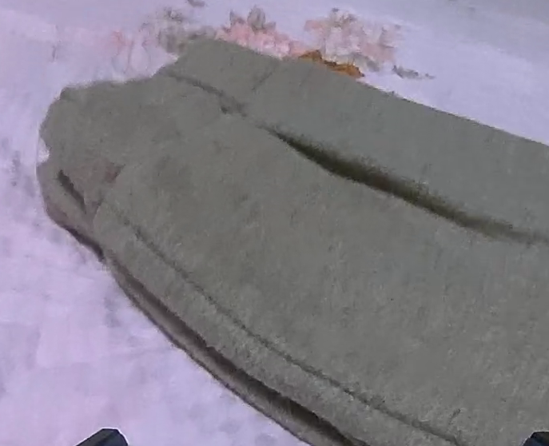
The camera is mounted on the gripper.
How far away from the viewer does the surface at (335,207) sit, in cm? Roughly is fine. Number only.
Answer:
20
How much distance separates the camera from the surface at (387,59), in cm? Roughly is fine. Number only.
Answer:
44
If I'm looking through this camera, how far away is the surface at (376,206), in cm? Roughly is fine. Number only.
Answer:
20
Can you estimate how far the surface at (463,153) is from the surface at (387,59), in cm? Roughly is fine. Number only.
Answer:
20
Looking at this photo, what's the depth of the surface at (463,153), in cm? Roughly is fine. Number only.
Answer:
26
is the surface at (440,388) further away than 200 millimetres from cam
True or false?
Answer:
false
